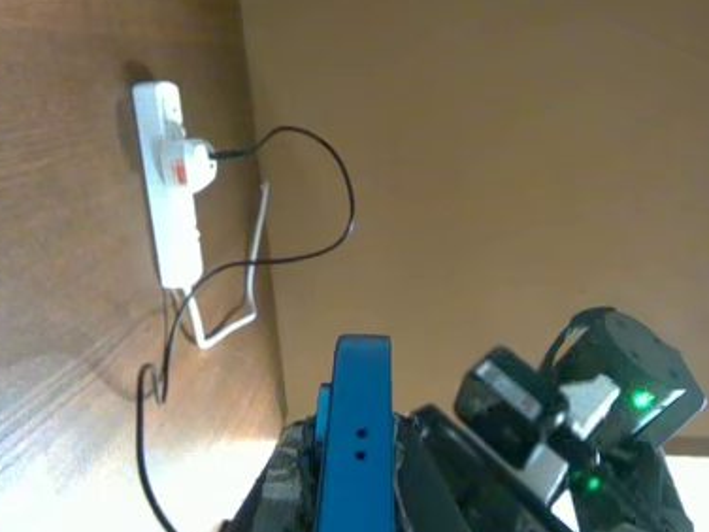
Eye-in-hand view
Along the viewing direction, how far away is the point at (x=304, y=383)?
Approximately 109.8 cm.
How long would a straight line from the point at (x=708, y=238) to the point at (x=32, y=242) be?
Approximately 89.5 cm.
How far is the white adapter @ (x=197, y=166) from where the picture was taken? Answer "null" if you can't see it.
Approximately 58.3 cm.
